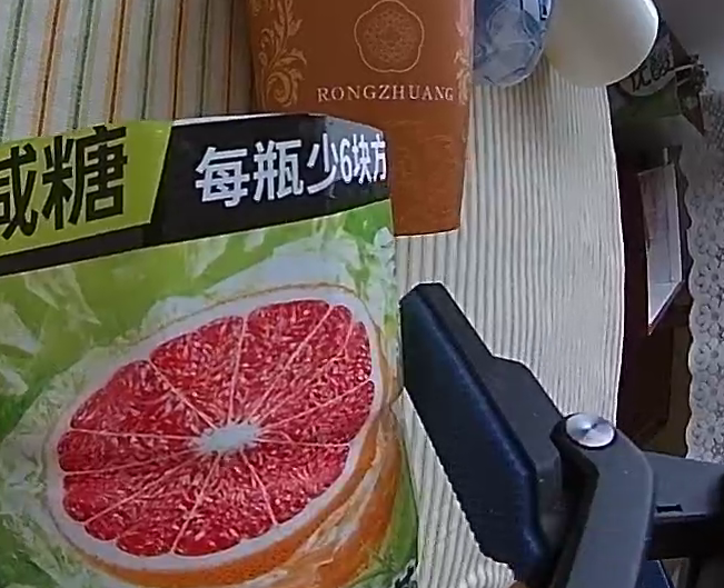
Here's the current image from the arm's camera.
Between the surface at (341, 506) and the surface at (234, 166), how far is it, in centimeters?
4.9
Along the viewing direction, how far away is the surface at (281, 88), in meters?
0.162
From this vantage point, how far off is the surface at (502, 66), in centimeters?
23.9
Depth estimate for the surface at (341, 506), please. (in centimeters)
9.3
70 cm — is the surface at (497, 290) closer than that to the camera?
yes
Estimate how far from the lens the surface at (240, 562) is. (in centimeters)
8.4
